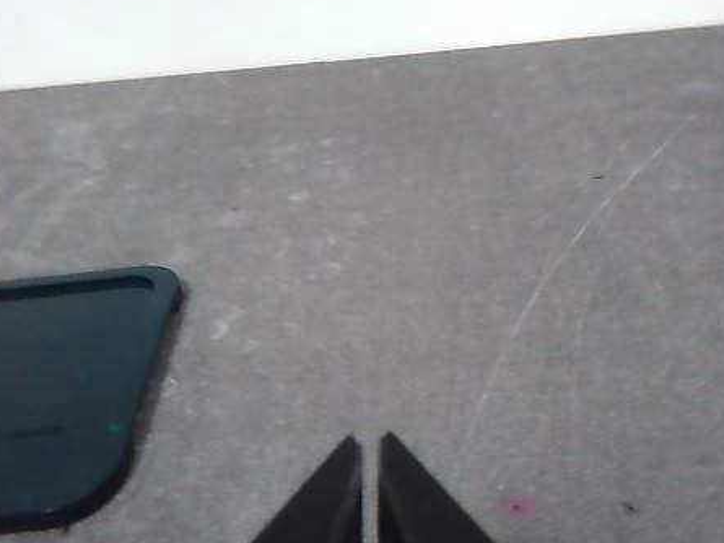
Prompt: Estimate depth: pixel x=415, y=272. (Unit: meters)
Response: Approximately 0.380 meters.

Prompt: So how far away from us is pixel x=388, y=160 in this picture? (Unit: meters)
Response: Close to 0.498 meters.

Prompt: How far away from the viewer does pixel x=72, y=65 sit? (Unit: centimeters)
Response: The camera is 68.5 centimeters from pixel x=72, y=65.

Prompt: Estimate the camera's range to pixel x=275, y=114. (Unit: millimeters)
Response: 589 millimeters.

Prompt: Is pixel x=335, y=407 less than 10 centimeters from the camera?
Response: No.

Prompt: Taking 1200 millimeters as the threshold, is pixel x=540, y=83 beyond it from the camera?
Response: No.

